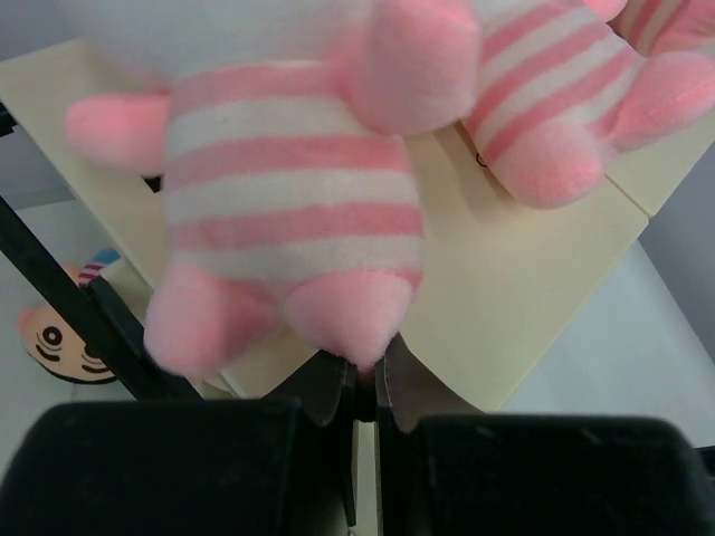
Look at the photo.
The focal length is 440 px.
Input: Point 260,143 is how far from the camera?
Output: Its depth is about 0.114 meters.
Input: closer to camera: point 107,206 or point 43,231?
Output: Pretty sure it's point 107,206.
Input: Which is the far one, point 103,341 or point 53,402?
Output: Point 53,402 is the farther one.
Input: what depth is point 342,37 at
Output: Somewhere near 0.109 meters.
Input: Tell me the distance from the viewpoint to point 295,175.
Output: Approximately 0.113 meters.
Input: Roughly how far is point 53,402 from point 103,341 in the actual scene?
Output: Around 0.372 meters.
